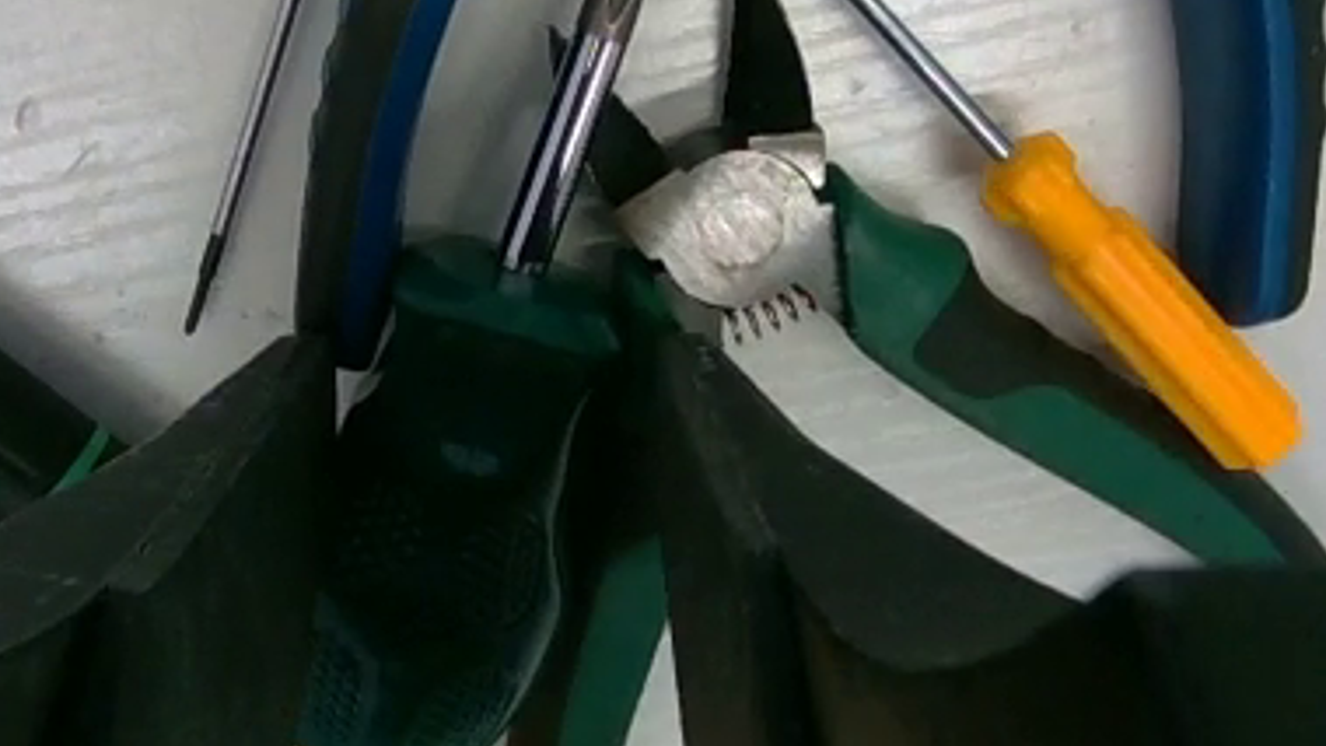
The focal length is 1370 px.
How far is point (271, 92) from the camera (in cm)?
14.9
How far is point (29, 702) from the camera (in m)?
0.060
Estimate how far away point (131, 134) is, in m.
0.149
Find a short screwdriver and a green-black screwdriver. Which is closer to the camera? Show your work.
Short screwdriver: at (1117, 278), depth ≈ 15.8 cm
Green-black screwdriver: at (442, 593), depth ≈ 13.5 cm
Comparison: 13.5 < 15.8
Closer to the camera: green-black screwdriver
